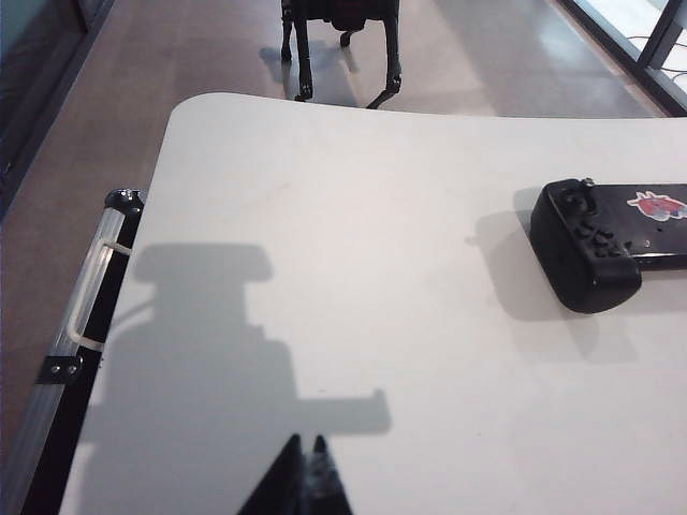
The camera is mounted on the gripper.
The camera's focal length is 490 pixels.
(1) Is the red cartoon sticker on the gripper's right or left side?
Solution: Right.
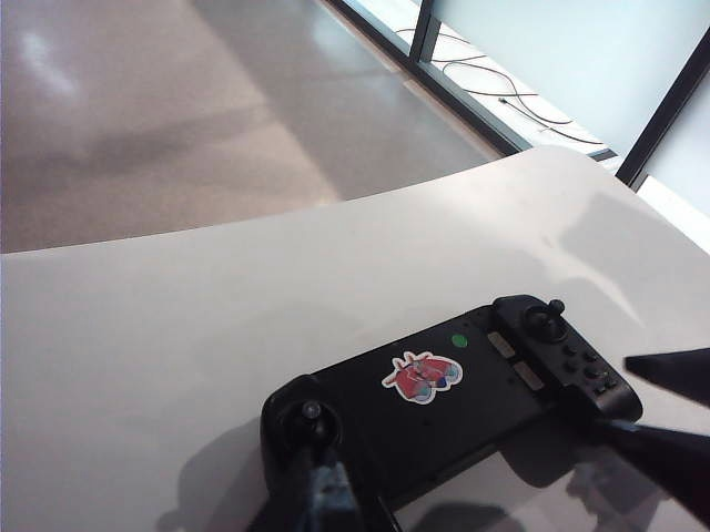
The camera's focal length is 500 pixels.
(2) Is the red cartoon sticker on the gripper's right or left side?
Solution: Right.
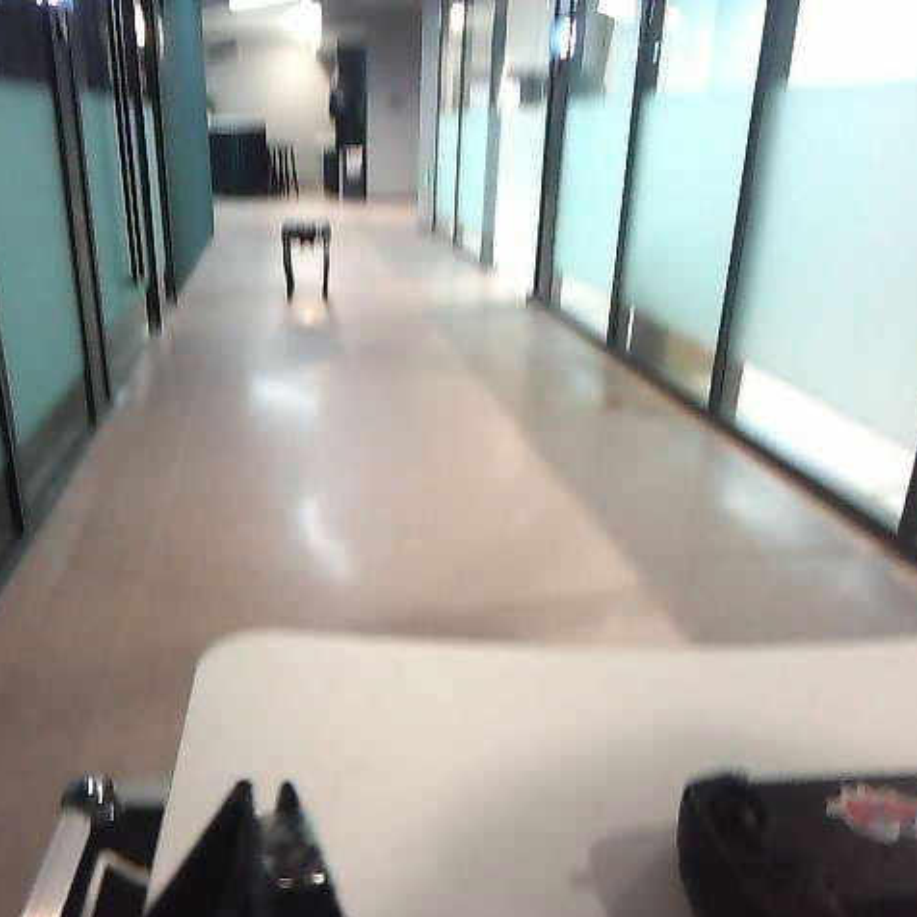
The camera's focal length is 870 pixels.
(3) Is the red cartoon sticker on the gripper's right or left side?
Solution: Right.
